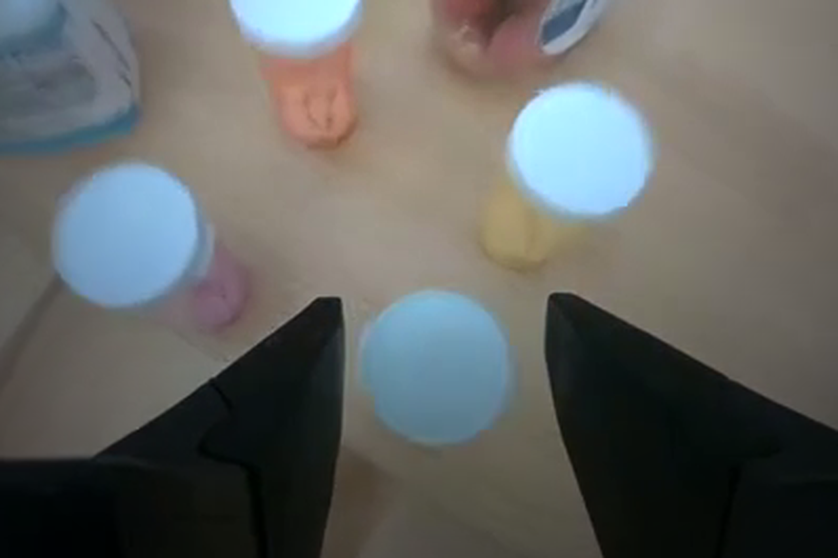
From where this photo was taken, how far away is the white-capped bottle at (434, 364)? About 115 millimeters from the camera.
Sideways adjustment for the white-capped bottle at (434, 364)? It comes to 1 millimeter to the left.
